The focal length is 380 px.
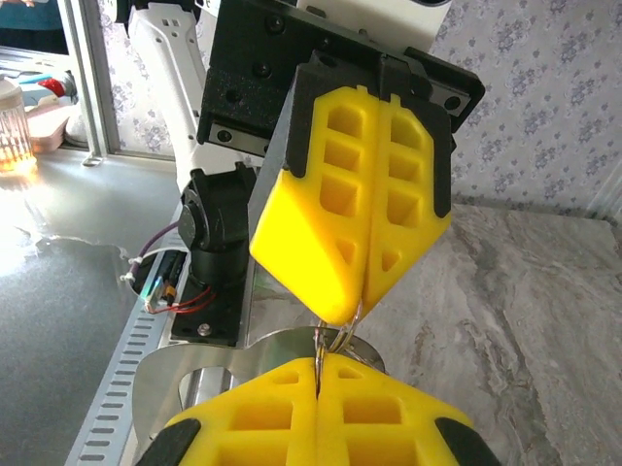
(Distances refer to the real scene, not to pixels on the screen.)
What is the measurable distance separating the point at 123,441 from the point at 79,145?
0.570 metres

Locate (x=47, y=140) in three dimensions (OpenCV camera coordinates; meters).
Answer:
(-0.455, -0.160, 0.645)

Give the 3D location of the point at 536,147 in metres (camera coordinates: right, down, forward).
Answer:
(0.439, -0.169, 0.736)

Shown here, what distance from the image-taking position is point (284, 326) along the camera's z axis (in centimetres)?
43.5

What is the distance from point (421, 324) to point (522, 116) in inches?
18.69

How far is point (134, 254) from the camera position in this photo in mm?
487

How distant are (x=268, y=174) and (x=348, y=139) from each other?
26 millimetres

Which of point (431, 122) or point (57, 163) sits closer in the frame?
point (431, 122)

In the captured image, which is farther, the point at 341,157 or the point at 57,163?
the point at 57,163

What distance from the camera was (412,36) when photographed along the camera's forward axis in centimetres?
13.7

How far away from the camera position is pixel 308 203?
0.304ft

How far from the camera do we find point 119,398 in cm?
34.0

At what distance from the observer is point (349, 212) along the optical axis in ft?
0.329

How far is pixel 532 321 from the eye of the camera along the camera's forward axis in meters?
0.501

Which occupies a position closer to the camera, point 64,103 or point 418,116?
point 418,116

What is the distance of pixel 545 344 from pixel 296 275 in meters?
0.493

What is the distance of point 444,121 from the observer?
0.390 ft
